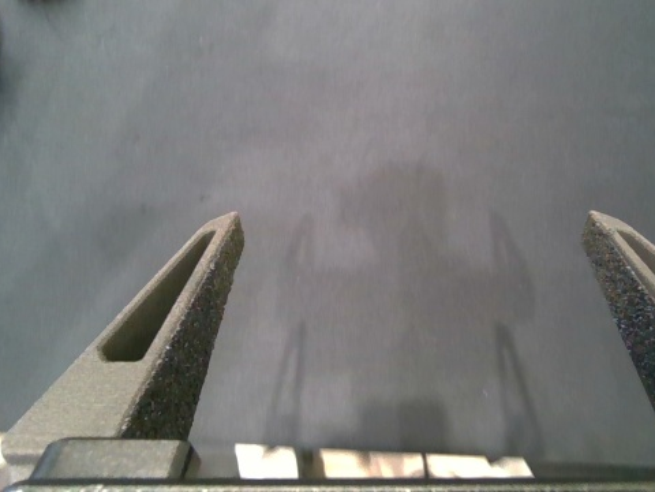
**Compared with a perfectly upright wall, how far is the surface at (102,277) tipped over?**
90°.

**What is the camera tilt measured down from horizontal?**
71°.

